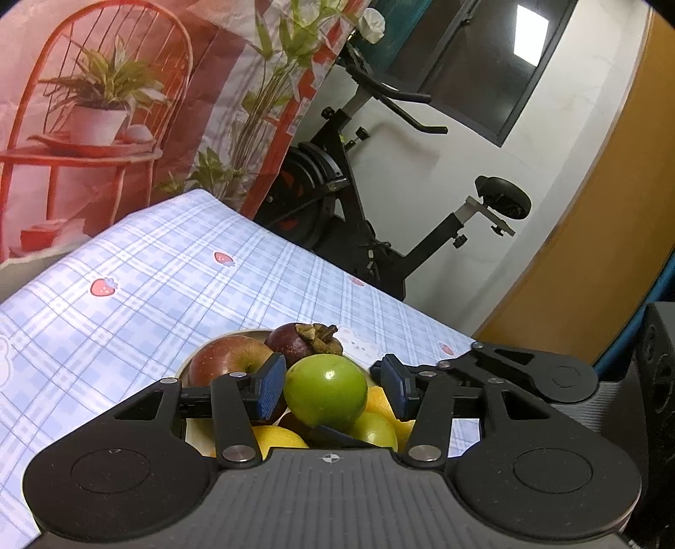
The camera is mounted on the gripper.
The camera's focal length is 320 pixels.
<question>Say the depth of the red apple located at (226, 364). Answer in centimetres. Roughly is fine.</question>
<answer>16 centimetres</answer>
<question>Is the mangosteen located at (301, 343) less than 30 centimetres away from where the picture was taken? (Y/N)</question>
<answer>Y</answer>
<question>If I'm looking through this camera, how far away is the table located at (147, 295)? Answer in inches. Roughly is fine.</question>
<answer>10 inches</answer>
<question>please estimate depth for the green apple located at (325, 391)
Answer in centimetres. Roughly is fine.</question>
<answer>14 centimetres</answer>
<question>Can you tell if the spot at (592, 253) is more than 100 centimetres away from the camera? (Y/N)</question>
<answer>N</answer>
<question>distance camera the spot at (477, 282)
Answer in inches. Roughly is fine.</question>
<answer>50 inches</answer>
